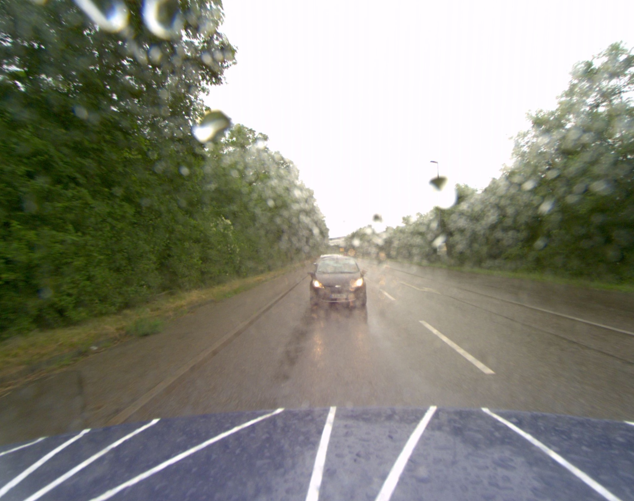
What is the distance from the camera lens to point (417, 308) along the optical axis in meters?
8.49

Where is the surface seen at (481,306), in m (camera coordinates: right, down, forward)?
(4.91, 1.66, 8.46)

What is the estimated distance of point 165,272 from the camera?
10103mm

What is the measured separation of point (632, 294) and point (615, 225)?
146 inches

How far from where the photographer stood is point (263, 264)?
21.6 metres

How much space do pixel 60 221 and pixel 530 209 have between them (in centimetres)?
1955

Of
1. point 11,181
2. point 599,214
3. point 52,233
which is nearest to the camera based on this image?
point 11,181

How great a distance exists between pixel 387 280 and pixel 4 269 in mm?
14764

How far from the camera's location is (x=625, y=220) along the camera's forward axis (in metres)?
11.2

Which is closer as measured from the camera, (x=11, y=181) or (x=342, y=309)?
(x=11, y=181)

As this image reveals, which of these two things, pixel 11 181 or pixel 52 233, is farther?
pixel 52 233

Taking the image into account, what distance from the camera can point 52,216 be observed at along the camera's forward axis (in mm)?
5566

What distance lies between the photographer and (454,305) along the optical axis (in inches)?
341

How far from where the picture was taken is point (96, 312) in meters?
7.56

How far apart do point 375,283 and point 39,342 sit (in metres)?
12.7

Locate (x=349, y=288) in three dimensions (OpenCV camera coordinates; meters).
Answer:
(0.96, 1.10, 8.47)

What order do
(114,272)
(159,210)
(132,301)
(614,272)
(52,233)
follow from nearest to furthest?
(52,233), (114,272), (132,301), (159,210), (614,272)

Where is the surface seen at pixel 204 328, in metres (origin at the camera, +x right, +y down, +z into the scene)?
(-2.59, 1.82, 7.01)

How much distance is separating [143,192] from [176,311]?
133 inches

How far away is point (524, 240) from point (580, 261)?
3.11 m

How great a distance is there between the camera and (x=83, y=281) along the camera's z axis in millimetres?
6207

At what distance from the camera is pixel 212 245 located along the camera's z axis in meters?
13.2

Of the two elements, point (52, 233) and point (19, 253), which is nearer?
point (19, 253)
